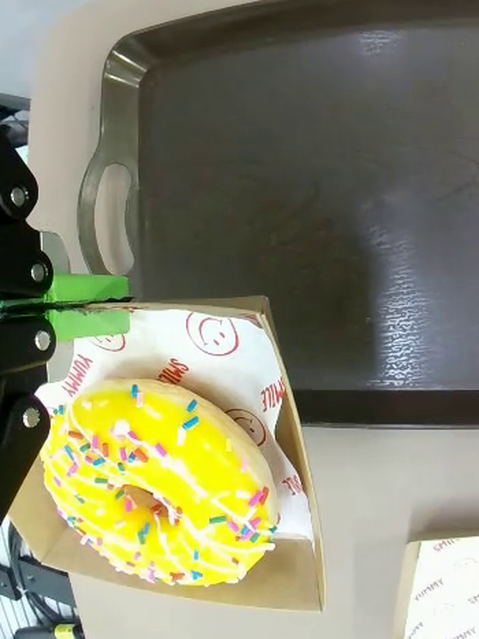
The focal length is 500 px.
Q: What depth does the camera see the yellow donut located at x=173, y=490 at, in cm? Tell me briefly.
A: Looks like 16.0 centimeters.
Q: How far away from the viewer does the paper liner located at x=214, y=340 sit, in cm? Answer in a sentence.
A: I'd estimate 15.3 centimeters.
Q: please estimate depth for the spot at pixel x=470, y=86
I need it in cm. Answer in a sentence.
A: The camera is 27.3 centimeters from the spot at pixel x=470, y=86.
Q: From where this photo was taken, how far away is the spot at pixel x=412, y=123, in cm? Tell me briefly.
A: Depth: 28.9 centimeters.
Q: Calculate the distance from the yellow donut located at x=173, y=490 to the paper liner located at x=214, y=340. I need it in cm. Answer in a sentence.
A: The distance is about 5.4 centimeters.
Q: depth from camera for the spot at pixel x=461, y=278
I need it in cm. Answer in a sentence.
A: I'd say 28.8 centimeters.
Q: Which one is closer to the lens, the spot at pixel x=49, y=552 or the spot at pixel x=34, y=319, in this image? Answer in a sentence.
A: That's the spot at pixel x=34, y=319.
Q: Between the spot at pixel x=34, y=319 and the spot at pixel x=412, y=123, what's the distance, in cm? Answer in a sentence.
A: I get 27.5 centimeters.
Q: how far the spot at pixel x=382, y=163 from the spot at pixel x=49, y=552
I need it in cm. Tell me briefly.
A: About 29.5 centimeters, straight-line.
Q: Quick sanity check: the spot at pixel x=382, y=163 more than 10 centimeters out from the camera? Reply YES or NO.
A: YES
